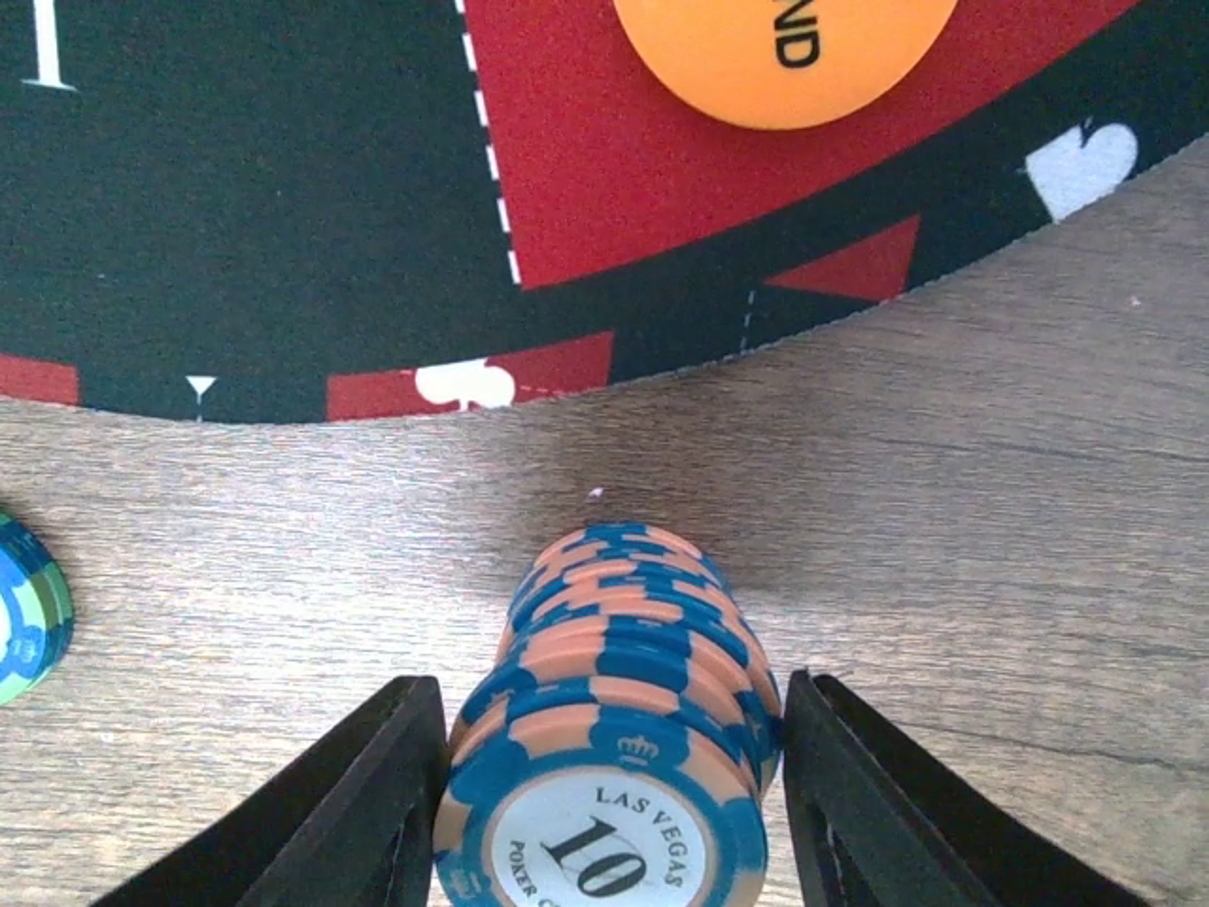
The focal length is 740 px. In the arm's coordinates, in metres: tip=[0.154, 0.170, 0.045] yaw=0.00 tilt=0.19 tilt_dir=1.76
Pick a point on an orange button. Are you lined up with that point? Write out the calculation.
Orange button: at (784, 46)
Spot straight below the gripper: (613, 719)
Offset right in the picture ≈ 0.021 m
Offset up in the picture ≈ 0.086 m
Picture right, in the arm's axes = (cos(yaw), sin(yaw)) = (cos(0.00), sin(0.00)) = (1.000, 0.000)
Picture up, in the arm's axes = (-sin(yaw), cos(yaw)) = (0.000, 1.000)
Move = offset right × picture right + offset up × picture up = 0.021 × (1.000, 0.000) + 0.086 × (0.000, 1.000) = (0.021, 0.086) m
Target = tip + move = (0.154, 0.170) + (0.021, 0.086) = (0.175, 0.256) m
Distance to move = √(0.021² + 0.086²) = 0.089 m
Lined up (within 0.02 m)? 0.089 ≥ 0.02, so no
